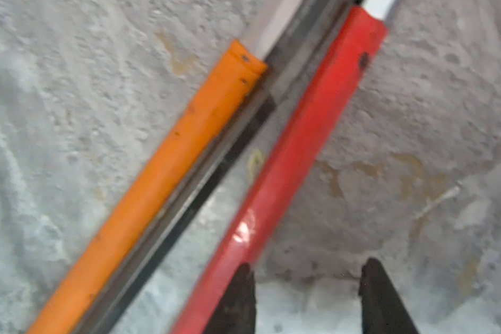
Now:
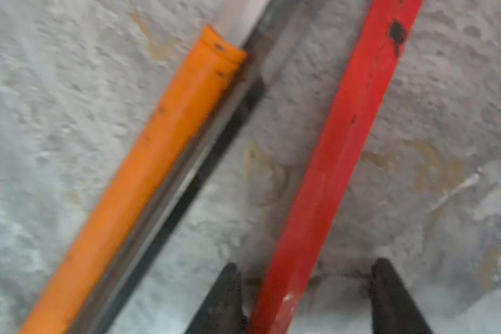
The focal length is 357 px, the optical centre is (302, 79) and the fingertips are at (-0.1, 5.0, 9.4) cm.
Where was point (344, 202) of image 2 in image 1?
[336, 207]
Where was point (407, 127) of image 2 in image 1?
[395, 141]
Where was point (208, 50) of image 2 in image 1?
[235, 60]
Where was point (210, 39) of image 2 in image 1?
[238, 51]
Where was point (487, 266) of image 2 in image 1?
[467, 273]
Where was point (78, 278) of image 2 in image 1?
[99, 267]
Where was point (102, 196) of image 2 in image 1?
[122, 193]
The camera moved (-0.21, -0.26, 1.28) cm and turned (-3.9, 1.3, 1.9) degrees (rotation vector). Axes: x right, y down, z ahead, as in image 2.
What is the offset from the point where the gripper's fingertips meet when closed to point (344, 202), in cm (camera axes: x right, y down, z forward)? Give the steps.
Same point in image 1: (336, 207)
Lens distortion: small
With the camera's turn undone = (336, 207) rotated by (3.9, -1.3, -1.9) degrees = (331, 179)
Disparity in y = 179 - 202 = -23 px
Pixels from centre = 179 - 79 = 100 px
Depth = (focal length * move down - pixels from centre * move ahead) / disparity = (357 * (-0.26) - 100 * 1.28) / (-23) = (-92.82 - 128) / (-23) = -220.82 / (-23) = 9.6 cm
Right of the camera ~ 1.1 cm
Down from the camera ~ 3.1 cm
Offset = (right, down, depth) - fingertips = (1.1, 3.1, 9.6) - (-0.1, 5.0, 9.4) = (1.2, -1.9, 0.2) cm
If I closed now, would that point be between the fingertips? maybe
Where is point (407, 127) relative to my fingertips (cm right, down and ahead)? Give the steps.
Same point in image 1: (395, 141)
Lens distortion: small
With the camera's turn undone = (395, 141) rotated by (3.9, -1.3, -1.9) degrees = (387, 113)
Disparity in x = 387 - 407 = -20 px
Pixels from centre = 387 - 302 = 85 px
Depth = (focal length * move right - pixels from centre * move ahead) / disparity = (357 * (-0.21) - 85 * 1.28) / (-20) = (-74.97 - 108.8) / (-20) = -183.77 / (-20) = 9.2 cm
Right of the camera = (x - centre x) * depth / focal length = (407 - 302) * 9.2 / 357 = 2.7 cm
Down from the camera = (y - centre y) * depth / focal length = (127 - 79) * 9.2 / 357 = 1.2 cm
Offset = (right, down, depth) - fingertips = (2.7, 1.2, 9.2) - (-0.1, 5.0, 9.4) = (2.8, -3.8, -0.2) cm
If I closed now, would that point be between the fingertips? no
